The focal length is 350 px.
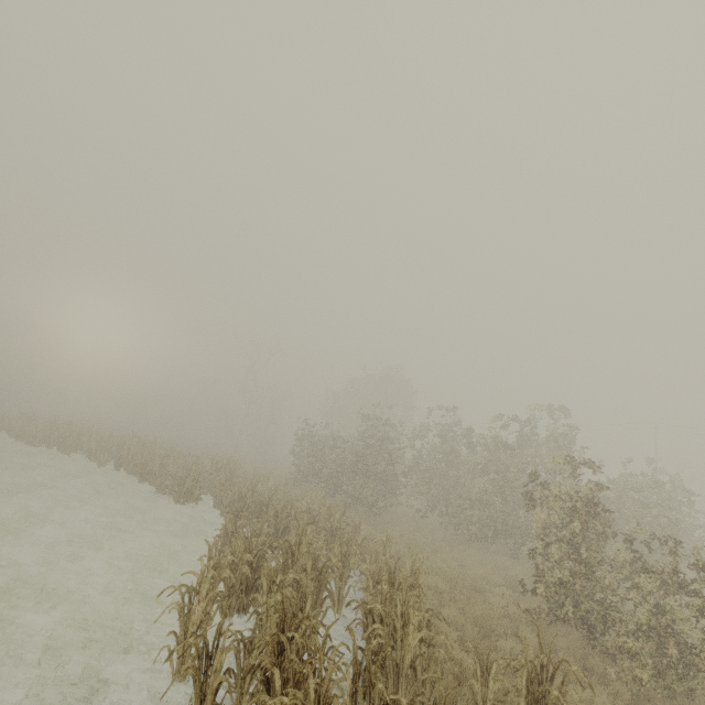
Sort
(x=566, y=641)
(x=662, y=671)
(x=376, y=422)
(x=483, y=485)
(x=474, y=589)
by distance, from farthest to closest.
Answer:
(x=376, y=422)
(x=483, y=485)
(x=474, y=589)
(x=566, y=641)
(x=662, y=671)

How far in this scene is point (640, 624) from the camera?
21.1ft

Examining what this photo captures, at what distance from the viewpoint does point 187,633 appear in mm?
5637

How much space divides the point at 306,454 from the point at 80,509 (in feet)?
44.4

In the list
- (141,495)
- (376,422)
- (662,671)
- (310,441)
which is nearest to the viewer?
(662,671)

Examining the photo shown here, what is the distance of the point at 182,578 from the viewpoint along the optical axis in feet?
32.2

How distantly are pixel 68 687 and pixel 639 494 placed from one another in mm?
22150

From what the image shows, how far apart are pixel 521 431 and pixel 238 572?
1478 centimetres

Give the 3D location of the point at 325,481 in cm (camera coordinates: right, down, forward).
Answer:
(-163, 783, 2133)

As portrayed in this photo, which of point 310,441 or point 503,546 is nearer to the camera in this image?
point 503,546

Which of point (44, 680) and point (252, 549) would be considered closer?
point (44, 680)

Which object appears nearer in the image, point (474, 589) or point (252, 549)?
point (252, 549)

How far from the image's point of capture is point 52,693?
538 centimetres

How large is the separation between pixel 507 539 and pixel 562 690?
42.3 feet

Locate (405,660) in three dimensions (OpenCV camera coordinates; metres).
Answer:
(0.78, 4.48, 5.12)

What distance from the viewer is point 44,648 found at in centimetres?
634

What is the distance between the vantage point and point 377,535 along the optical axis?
1526 cm

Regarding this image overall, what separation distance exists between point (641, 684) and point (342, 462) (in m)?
16.9

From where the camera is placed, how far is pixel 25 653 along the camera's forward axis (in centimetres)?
612

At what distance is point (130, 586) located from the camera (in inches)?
356

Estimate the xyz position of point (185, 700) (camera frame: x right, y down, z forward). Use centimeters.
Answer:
(-260, 541, 549)

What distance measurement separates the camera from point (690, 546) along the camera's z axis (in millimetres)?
16422
